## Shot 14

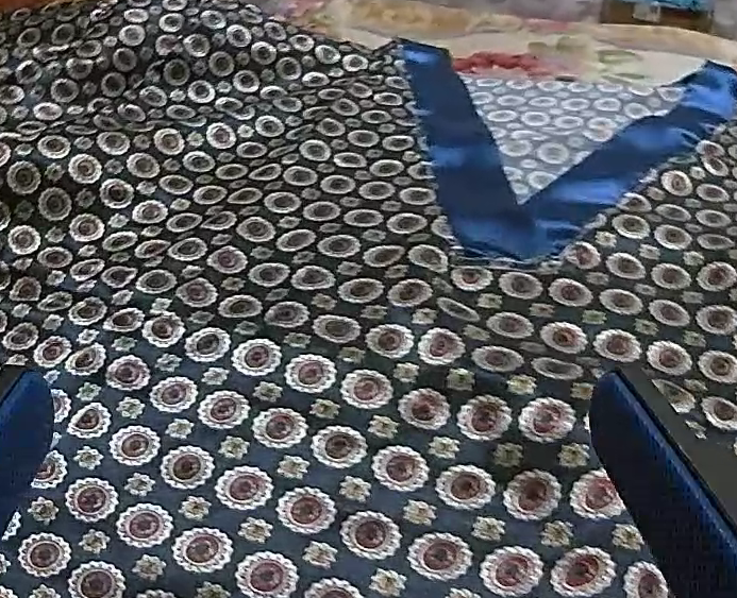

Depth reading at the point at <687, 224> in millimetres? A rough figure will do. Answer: 303
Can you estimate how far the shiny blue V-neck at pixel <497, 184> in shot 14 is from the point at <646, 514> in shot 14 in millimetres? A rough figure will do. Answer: 265
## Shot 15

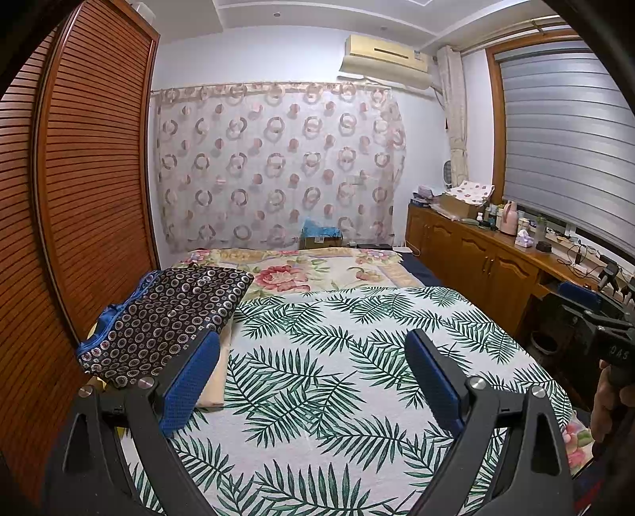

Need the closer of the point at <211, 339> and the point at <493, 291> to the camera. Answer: point at <211, 339>
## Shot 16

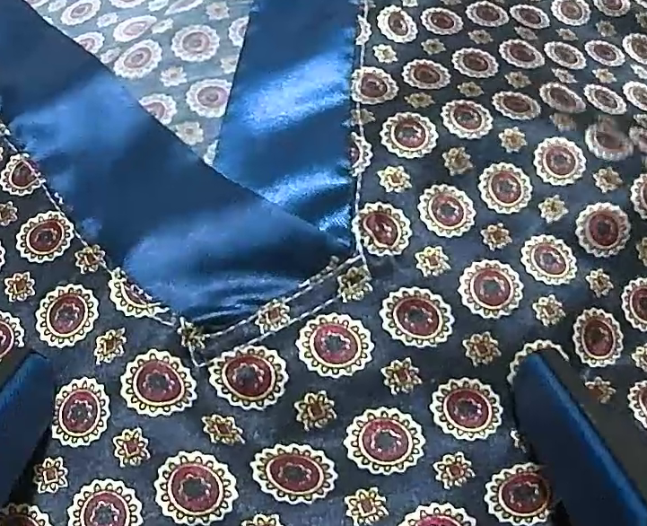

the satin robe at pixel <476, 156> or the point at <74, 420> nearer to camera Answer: point at <74, 420>
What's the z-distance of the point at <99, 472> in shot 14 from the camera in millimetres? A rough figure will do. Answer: 206
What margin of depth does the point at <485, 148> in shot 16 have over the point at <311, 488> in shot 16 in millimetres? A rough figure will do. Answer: 46
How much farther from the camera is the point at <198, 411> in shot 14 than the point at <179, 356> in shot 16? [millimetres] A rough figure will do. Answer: 116
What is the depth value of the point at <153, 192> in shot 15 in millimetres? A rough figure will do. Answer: 1813
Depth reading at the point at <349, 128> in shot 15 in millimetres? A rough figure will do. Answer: 1867
